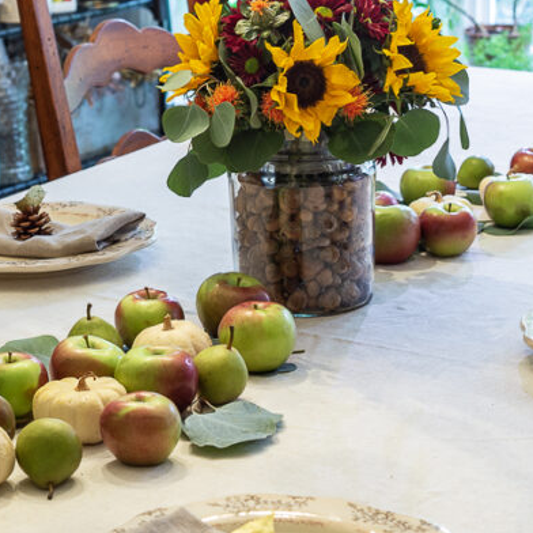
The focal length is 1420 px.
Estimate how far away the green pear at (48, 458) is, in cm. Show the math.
Opposite edges: (23, 427), (73, 476)
True size ≈ 5.2 cm
Apparent size = √((73 − 23)² + (476 − 427)²) = 70 px
Depth = focal length × true size / apparent size = 1420 × 5.2 / 70 = 105.5 cm
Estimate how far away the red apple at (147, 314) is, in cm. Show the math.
Opposite edges: (117, 331), (177, 300)
True size ≈ 6.2 cm
Apparent size = √((177 − 117)² + (331 − 300)²) = 68 px
Depth = focal length × true size / apparent size = 1420 × 6.2 / 68 = 129.5 cm
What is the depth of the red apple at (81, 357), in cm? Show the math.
Opposite edges: (50, 358), (124, 354)
True size ≈ 6.3 cm
Apparent size = √((124 − 50)² + (358 − 354)²) = 74 px
Depth = focal length × true size / apparent size = 1420 × 6.3 / 74 = 120.9 cm
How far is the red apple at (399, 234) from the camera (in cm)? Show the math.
Opposite edges: (395, 204), (395, 265)
True size ≈ 6.7 cm
Apparent size = 265 − 204 = 61 px
Depth = focal length × true size / apparent size = 1420 × 6.7 / 61 = 156.0 cm
